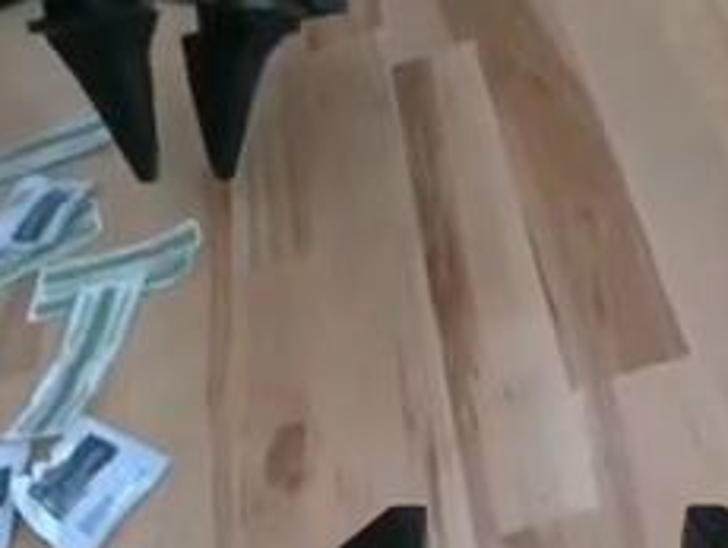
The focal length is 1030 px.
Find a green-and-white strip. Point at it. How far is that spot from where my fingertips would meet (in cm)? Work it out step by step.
Where the fingertips would meet: pixel (570, 541), depth ≈ 10.9 cm
Green-and-white strip: pixel (153, 261), depth ≈ 47.5 cm
Ahead = object depth - fingertip depth = 47.5 - 10.9 = 36.6 cm
Right of the fingertips ≈ -15.8 cm
Down from the fingertips ≈ -6.7 cm
Total distance = √(ahead² + right² + down²) = √(36.6² + (-15.8)² + (-6.7)²) = 40.4 cm
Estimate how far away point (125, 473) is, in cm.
39.9
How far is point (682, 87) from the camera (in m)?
0.449
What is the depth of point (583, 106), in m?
0.460
